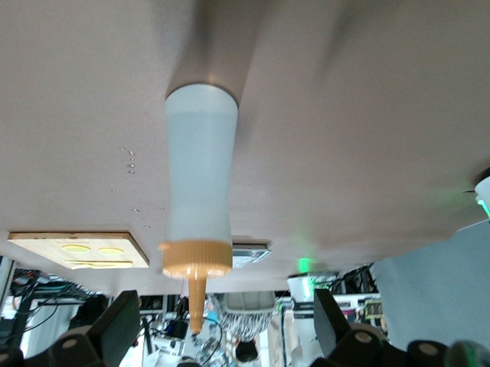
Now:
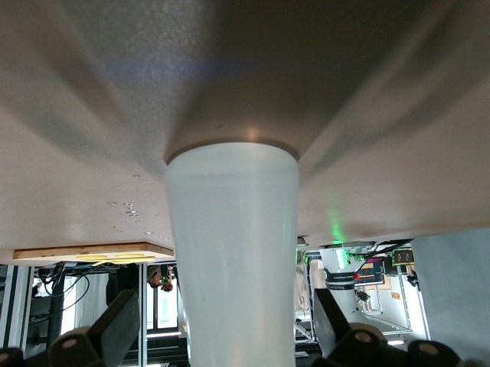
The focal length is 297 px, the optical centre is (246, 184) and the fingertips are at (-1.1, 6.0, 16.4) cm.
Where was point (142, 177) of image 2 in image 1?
[148, 115]
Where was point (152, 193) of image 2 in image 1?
[152, 139]
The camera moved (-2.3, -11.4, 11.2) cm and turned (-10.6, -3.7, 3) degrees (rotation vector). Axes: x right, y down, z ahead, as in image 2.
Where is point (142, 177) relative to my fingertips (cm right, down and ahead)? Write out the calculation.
In image 1: (148, 115)
Lens distortion: small
With the camera's turn undone = (148, 115) rotated by (10.6, 3.7, -3) degrees = (159, 61)
Shift in y = 61 - 177 = -116 px
Pixels from centre = 61 - 184 = -123 px
Depth = (focal length × move down - pixels from centre × move ahead) / shift = (297 × (-11.4) - (-123) × 11.2) / (-116) = (-3385.8 - (-1377.6)) / (-116) = -2008.2 / (-116) = 17.3 cm
Right of the camera = (x - centre x) × depth / focal length = (142 - 246) × 17.3 / 297 = -6.1 cm
Down from the camera = (y - centre y) × depth / focal length = (177 - 184) × 17.3 / 297 = -0.4 cm
Offset = (right, down, depth) - fingertips = (-6.1, -0.4, 17.3) - (-1.1, 6.0, 16.4) = (-5.0, -6.4, 0.9) cm
Between the fingers? no
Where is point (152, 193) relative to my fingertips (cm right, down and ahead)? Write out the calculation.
In image 1: (152, 139)
Lens distortion: small
With the camera's turn undone = (152, 139) rotated by (10.6, 3.7, -3) degrees = (165, 87)
Shift in y = 87 - 193 = -106 px
Pixels from centre = 87 - 184 = -97 px
Depth = (focal length × move down - pixels from centre × move ahead) / shift = (297 × (-11.4) - (-97) × 11.2) / (-106) = (-3385.8 - (-1086.4)) / (-106) = -2299.4 / (-106) = 21.7 cm
Right of the camera = (x - centre x) × depth / focal length = (152 - 246) × 21.7 / 297 = -6.9 cm
Down from the camera = (y - centre y) × depth / focal length = (193 - 184) × 21.7 / 297 = 0.7 cm
Offset = (right, down, depth) - fingertips = (-6.9, 0.7, 21.7) - (-1.1, 6.0, 16.4) = (-5.8, -5.3, 5.3) cm
Between the fingers? no
